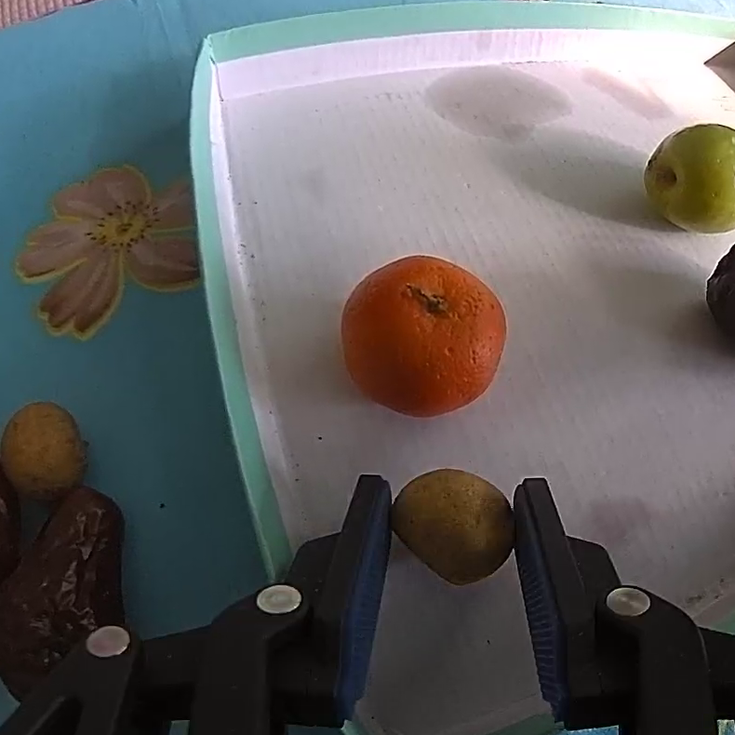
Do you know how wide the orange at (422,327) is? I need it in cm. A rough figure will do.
4 centimetres

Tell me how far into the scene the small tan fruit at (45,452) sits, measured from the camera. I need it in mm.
109 millimetres

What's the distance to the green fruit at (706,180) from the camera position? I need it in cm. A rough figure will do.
17 centimetres

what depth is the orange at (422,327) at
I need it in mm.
124 millimetres

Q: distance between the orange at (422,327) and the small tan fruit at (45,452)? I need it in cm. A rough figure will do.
10 centimetres

